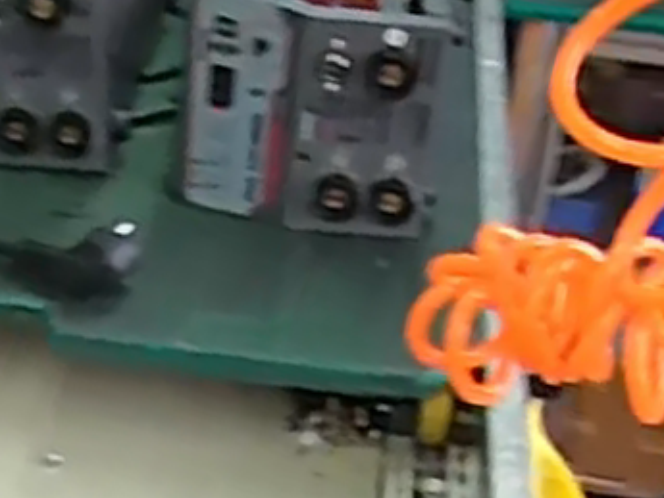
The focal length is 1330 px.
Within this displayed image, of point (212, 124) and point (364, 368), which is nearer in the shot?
point (364, 368)

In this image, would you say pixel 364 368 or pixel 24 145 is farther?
pixel 24 145

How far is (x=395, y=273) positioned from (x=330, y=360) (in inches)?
3.88

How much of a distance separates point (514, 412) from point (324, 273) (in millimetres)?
175

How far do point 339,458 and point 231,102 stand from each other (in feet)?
0.765

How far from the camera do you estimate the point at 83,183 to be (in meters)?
0.897

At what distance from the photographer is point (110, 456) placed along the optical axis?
0.803m

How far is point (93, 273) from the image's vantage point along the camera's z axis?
0.785 m

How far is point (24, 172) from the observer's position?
2.948 feet

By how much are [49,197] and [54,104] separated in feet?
0.206

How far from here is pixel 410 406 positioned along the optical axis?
0.817 m

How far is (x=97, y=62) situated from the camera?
863mm

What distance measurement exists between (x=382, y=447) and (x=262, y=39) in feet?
0.859

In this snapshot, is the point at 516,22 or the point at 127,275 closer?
the point at 127,275

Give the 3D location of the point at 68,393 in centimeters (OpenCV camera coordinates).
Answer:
(-16.1, 8.8, 81.3)

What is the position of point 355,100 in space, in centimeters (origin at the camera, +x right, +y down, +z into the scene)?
(1.5, -9.4, 84.5)

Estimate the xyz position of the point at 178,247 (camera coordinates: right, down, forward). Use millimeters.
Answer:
(-97, -1, 839)

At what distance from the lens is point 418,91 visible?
821 mm

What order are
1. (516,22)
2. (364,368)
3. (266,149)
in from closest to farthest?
(364,368) → (266,149) → (516,22)

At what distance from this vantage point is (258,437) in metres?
0.837

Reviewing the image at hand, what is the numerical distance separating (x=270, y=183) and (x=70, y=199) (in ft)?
0.448

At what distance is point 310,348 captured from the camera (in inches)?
31.13

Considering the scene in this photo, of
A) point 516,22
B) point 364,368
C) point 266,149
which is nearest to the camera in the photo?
point 364,368
